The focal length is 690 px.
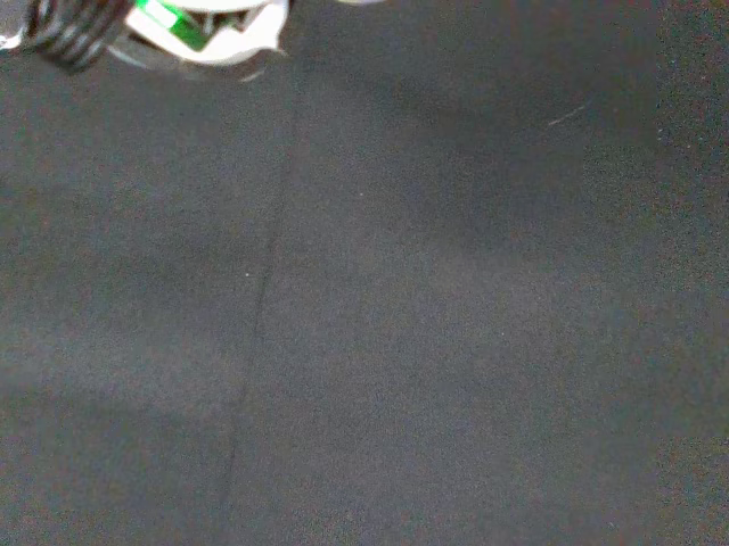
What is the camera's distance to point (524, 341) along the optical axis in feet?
0.881

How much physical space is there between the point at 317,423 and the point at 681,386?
0.146 m

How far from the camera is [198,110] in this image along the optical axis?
0.949ft

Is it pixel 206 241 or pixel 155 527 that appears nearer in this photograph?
pixel 155 527

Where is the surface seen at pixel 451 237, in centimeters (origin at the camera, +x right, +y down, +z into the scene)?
(3.5, -1.5, 28.6)

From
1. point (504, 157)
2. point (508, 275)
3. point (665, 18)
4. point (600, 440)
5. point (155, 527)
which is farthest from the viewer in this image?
point (665, 18)

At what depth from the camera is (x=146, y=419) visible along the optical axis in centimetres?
22.2

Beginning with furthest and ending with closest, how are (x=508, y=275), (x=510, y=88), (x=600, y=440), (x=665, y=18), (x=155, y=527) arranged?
1. (x=665, y=18)
2. (x=510, y=88)
3. (x=508, y=275)
4. (x=600, y=440)
5. (x=155, y=527)

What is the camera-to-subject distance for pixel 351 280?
26.5 centimetres

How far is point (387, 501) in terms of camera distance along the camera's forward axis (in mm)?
226

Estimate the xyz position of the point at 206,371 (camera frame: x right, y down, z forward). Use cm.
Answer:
(-5.4, 3.3, 23.4)

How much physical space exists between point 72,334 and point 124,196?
5.8 centimetres

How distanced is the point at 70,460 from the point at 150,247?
79 millimetres

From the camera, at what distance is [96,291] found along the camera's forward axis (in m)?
0.240

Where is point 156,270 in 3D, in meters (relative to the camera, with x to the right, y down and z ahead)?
(-0.075, -0.001, 0.249)

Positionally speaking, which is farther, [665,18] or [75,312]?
[665,18]

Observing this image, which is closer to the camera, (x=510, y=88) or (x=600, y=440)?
(x=600, y=440)

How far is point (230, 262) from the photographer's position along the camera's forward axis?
0.844 ft

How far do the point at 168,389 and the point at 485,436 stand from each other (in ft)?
0.360

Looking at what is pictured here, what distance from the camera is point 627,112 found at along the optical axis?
351mm

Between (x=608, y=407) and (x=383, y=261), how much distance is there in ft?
0.332

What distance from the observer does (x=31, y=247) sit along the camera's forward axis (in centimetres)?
24.3
